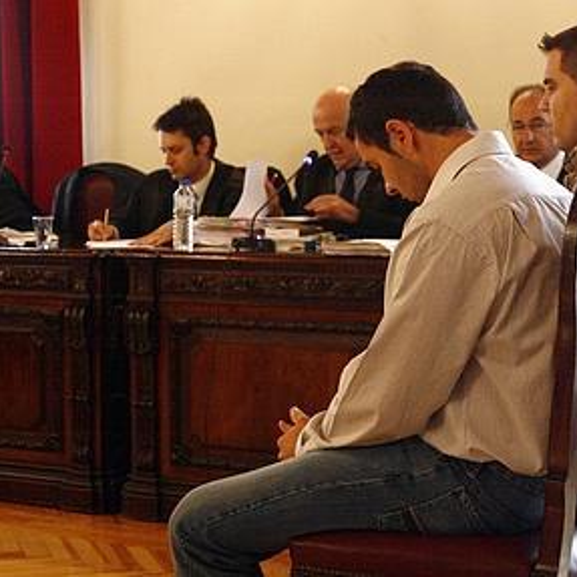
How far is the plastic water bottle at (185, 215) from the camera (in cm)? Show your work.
Edges: (185, 178), (183, 251)
Real size parallel to the image plane ≈ 20.8 cm
Apparent size = √((185 - 183)² + (251 - 178)²) = 73 px
Focal length ≈ 1400 px
Depth = focal length × real size / apparent size = 1400 × 20.8 / 73 = 398.9 cm
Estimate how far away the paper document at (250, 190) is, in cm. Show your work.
Edges: (263, 162), (244, 219)
Real size parallel to the image plane ≈ 18.4 cm
Apparent size = √((263 - 244)² + (219 - 162)²) = 60 px
Depth = focal length × real size / apparent size = 1400 × 18.4 / 60 = 429.3 cm
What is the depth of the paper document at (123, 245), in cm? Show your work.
Edges: (87, 248), (153, 246)
Real size parallel to the image plane ≈ 19.2 cm
Apparent size = √((153 - 87)² + (248 - 246)²) = 66 px
Depth = focal length × real size / apparent size = 1400 × 19.2 / 66 = 407.3 cm
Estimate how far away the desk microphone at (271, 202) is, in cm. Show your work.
Edges: (311, 152), (311, 252)
Real size parallel to the image plane ≈ 27.7 cm
Apparent size = 252 - 152 = 100 px
Depth = focal length × real size / apparent size = 1400 × 27.7 / 100 = 387.8 cm
